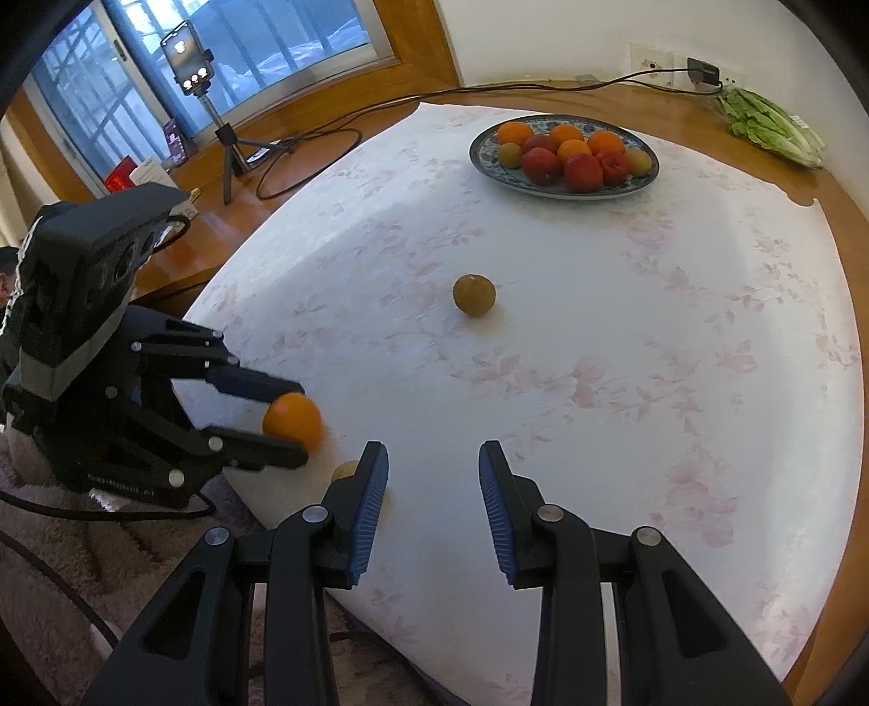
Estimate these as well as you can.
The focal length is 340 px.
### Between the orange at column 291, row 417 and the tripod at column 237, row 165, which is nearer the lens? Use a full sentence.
From the camera's viewpoint, the closer of the tripod at column 237, row 165 and the orange at column 291, row 417 is the orange.

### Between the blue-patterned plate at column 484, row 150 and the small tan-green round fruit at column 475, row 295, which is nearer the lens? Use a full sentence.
From the camera's viewpoint, the closer of the small tan-green round fruit at column 475, row 295 and the blue-patterned plate at column 484, row 150 is the small tan-green round fruit.

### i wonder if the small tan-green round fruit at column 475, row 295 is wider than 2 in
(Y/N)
N

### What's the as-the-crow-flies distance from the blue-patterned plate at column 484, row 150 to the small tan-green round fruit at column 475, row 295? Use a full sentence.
Going straight from the blue-patterned plate at column 484, row 150 to the small tan-green round fruit at column 475, row 295 covers 191 mm.

